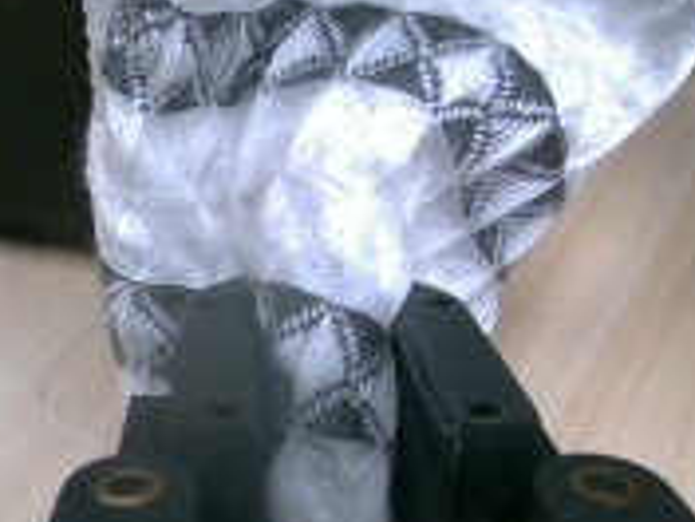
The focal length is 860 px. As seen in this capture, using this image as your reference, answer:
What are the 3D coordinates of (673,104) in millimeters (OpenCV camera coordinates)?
(90, -43, 256)

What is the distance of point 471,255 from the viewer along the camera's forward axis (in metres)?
0.101

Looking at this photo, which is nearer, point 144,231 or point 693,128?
point 144,231

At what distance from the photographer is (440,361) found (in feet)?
0.272

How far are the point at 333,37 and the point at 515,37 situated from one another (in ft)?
0.066

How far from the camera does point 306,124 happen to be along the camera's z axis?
93mm

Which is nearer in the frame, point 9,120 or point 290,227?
point 290,227

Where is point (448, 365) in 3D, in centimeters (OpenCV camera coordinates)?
(0.9, 1.0, 8.2)

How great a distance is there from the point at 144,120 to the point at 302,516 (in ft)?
0.151

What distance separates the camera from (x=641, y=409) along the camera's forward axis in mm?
211

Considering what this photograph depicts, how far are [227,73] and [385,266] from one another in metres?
0.028

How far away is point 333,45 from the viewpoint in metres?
0.096

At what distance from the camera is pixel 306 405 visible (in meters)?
0.086

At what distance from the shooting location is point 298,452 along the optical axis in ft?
0.282

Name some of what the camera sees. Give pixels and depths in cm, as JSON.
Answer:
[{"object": "white cloth", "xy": [345, 120], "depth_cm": 9.3}]

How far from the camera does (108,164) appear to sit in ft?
0.314

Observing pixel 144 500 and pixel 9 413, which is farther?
pixel 9 413
